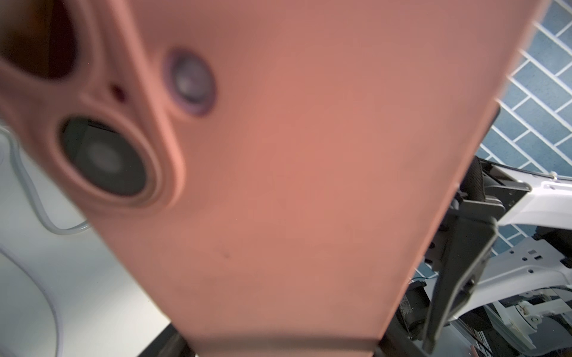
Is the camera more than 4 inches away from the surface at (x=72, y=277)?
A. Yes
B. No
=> A
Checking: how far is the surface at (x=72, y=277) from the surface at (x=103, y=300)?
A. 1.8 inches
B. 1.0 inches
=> A
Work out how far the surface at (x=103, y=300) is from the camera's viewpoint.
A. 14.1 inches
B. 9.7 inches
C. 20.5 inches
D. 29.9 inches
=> B
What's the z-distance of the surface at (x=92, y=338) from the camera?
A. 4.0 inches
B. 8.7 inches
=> B
